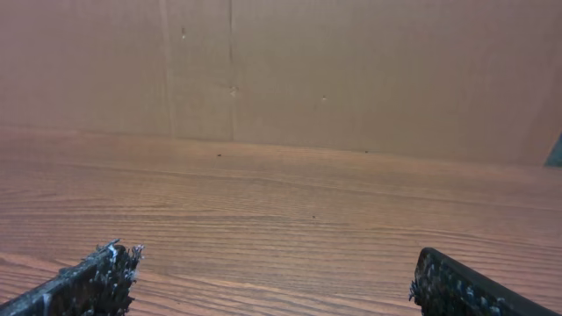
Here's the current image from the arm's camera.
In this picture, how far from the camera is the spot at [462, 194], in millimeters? Somewhere near 470mm.
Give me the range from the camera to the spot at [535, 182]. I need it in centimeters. Somewhere near 51cm.
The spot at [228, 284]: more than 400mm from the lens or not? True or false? False.
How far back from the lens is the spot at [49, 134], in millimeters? The camera is 652mm from the spot at [49, 134].
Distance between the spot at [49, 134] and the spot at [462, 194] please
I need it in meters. roughly 0.86m
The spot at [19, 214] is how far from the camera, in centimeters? It's roughly 39cm from the lens.
